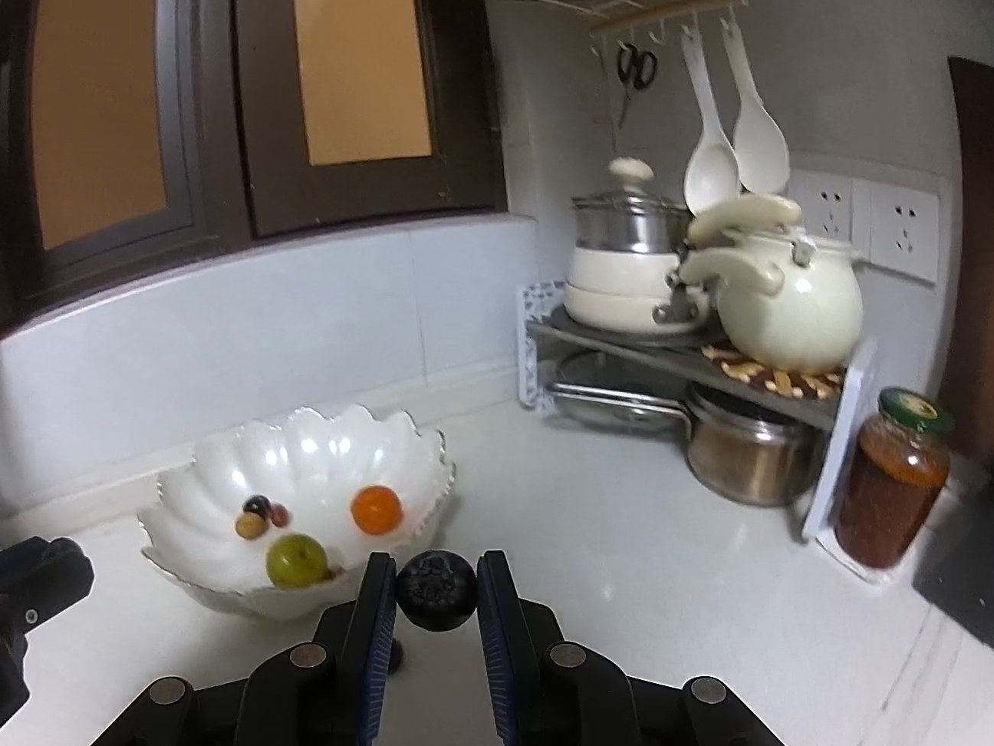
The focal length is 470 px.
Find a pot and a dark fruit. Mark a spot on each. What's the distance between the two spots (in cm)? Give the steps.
Pot: at (805, 296), depth: about 29.3 cm
Dark fruit: at (435, 587), depth: about 10.7 cm
Gap in the image plane: about 34.4 cm
Depth gap = 29.3 - 10.7 = 18.6 cm
Straight-line distance = sqrt(gap in the image plane^2 + depth gap^2) = sqrt(34.4^2 + 18.6^2) = 39.1 cm
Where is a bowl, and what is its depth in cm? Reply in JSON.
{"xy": [307, 462], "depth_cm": 50.0}
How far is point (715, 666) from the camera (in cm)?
25.1
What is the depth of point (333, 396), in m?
0.561
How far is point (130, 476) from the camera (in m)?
0.475
